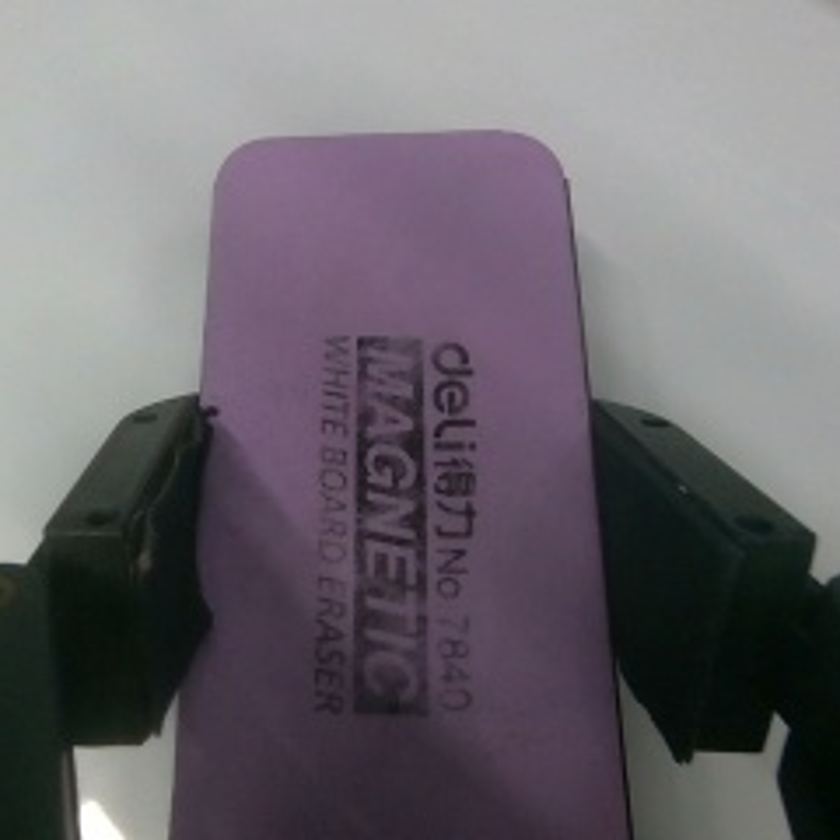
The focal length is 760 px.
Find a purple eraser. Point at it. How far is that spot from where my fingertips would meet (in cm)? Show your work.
Where the fingertips would meet: pixel (374, 463), depth ≈ 11.2 cm
Purple eraser: pixel (400, 705), depth ≈ 7.8 cm
Ahead = object depth − fingertip depth = 7.8 − 11.2 = -3.4 cm
Right of the fingertips ≈ 0.0 cm
Down from the fingertips ≈ 2.3 cm
Distance = √(ahead² + right² + down²) = √((-3.4)² + 0.0² + 2.3²) = 4.1 cm
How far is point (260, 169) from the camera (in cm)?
9.6
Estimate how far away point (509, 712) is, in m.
0.08
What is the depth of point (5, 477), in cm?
12.9
